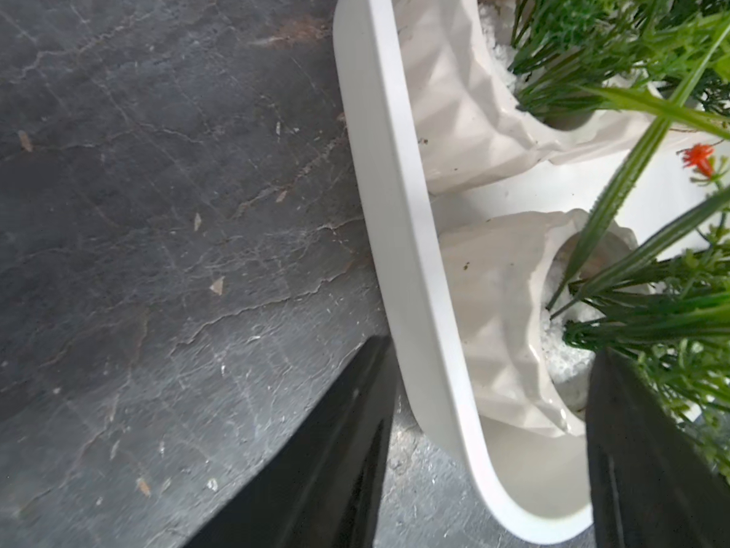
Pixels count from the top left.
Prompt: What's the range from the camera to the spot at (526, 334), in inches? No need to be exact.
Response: 6 in

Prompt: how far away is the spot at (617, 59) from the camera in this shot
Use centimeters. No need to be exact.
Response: 13 cm

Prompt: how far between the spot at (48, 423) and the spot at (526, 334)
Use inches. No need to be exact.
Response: 6 in

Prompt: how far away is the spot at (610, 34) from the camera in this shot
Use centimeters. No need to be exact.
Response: 13 cm

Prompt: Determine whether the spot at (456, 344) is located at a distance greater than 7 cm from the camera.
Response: yes

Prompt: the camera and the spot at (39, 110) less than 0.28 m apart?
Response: yes

